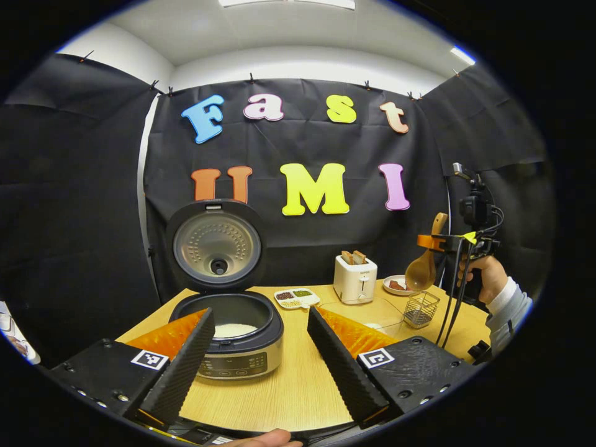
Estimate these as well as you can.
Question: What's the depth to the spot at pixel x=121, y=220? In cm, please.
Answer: 66.0 centimeters

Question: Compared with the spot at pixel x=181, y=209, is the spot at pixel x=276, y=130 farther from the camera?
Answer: yes

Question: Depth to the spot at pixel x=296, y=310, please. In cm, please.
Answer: 61.5 centimeters

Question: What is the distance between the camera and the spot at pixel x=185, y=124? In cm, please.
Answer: 84.7 centimeters

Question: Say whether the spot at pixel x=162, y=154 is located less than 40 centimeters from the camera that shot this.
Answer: no

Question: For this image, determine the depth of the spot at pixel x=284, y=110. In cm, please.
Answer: 92.0 centimeters

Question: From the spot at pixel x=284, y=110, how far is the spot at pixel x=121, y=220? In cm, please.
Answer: 106.0 centimeters

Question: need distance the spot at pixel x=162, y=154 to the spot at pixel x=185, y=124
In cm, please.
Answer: 23.3 centimeters

